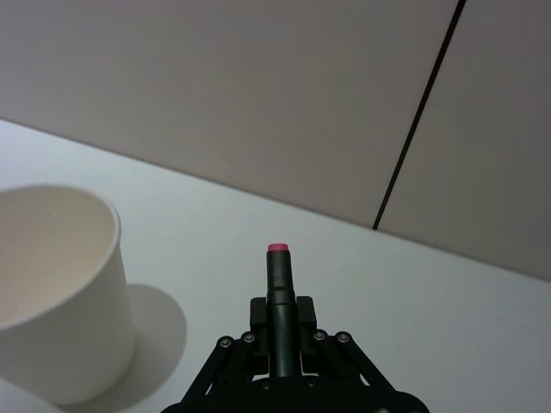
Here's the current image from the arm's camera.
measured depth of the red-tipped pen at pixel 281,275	6.1 inches.
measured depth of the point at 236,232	12.7 inches.
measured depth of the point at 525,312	11.0 inches.
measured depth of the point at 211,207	13.4 inches.
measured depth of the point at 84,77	13.8 inches.
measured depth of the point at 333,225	13.1 inches.
